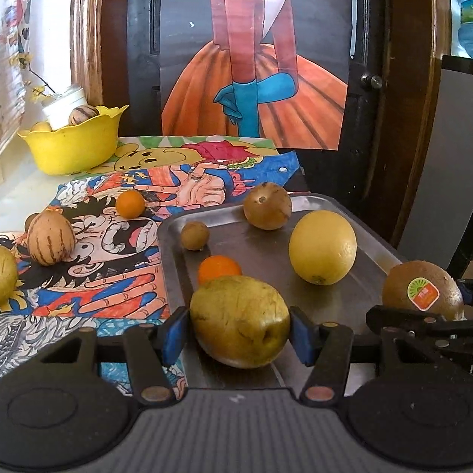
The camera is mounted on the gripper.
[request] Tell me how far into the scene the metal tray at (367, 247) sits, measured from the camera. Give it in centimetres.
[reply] 25 centimetres
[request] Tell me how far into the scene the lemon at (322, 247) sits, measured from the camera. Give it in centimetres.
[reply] 19 centimetres
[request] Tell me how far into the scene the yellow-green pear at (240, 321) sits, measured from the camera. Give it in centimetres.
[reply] 12 centimetres
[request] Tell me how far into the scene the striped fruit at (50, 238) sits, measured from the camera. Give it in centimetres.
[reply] 21 centimetres
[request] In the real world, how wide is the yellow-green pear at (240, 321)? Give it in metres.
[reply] 0.05 metres
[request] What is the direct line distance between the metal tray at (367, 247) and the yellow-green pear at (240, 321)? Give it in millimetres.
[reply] 186 millimetres
